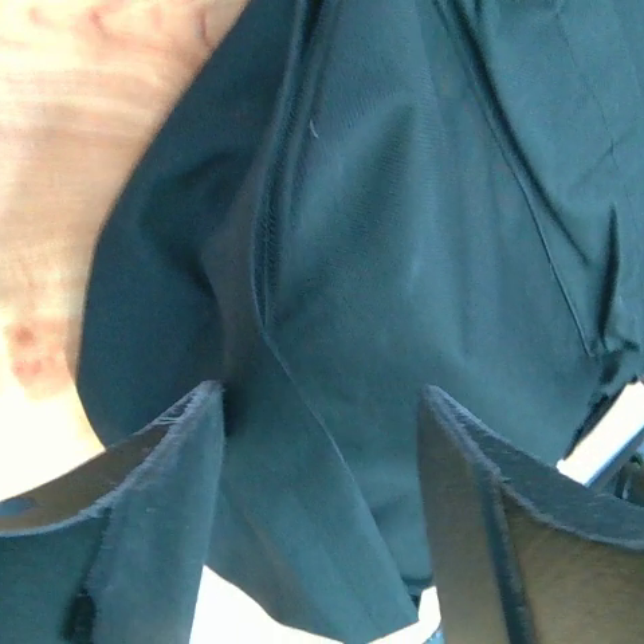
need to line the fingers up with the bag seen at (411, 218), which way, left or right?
right
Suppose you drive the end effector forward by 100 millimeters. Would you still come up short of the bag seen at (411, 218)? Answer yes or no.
no
